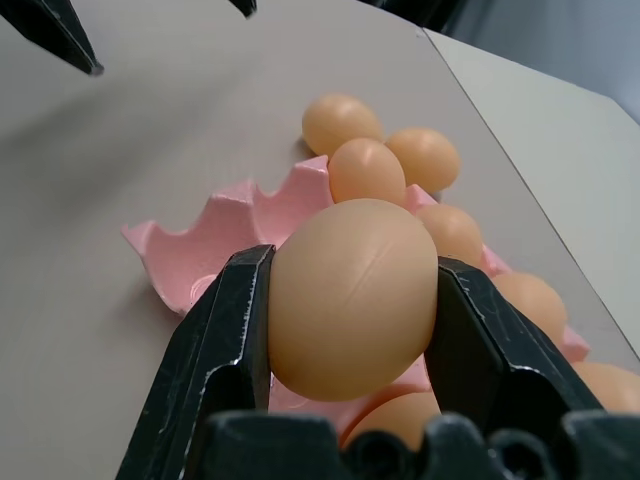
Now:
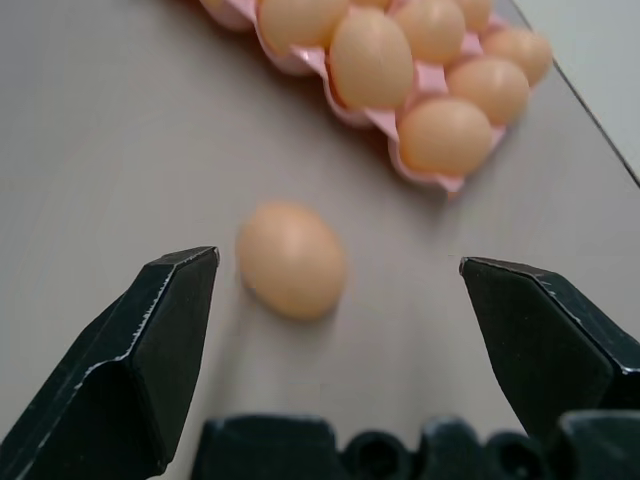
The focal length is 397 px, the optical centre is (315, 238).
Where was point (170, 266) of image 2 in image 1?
on the gripper
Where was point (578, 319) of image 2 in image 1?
on the gripper
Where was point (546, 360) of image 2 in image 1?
on the gripper
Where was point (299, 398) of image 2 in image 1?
out of view
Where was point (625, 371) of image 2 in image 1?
on the gripper
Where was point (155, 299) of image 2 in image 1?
on the gripper
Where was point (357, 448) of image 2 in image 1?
on the gripper
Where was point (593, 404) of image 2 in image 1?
on the gripper
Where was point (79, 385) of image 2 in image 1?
on the gripper
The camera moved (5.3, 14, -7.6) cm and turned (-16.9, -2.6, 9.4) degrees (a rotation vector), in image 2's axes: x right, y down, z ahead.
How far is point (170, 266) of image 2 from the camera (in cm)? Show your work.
Same point in image 1: it moves with the camera, so can't triangulate
Estimated depth ~ 7.4 cm
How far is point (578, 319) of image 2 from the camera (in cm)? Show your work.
Same point in image 1: it moves with the camera, so can't triangulate
Estimated depth ~ 6.4 cm
